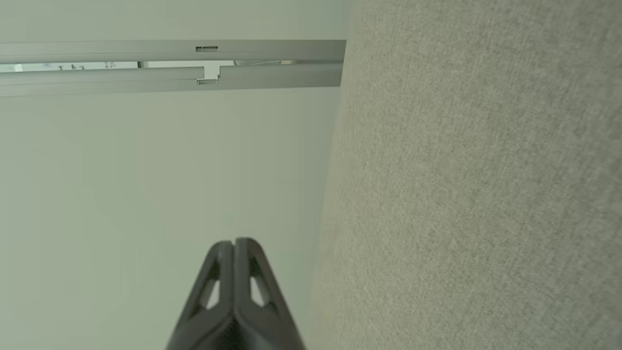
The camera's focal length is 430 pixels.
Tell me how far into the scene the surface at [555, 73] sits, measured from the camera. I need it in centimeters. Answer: 17.5 centimeters
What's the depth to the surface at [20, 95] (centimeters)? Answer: 58.4 centimeters
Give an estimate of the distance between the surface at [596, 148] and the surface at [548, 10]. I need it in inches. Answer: 2.1 inches
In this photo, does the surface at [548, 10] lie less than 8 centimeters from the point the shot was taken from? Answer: no
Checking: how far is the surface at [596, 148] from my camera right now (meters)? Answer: 0.160 meters
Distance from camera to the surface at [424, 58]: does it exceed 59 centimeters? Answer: no
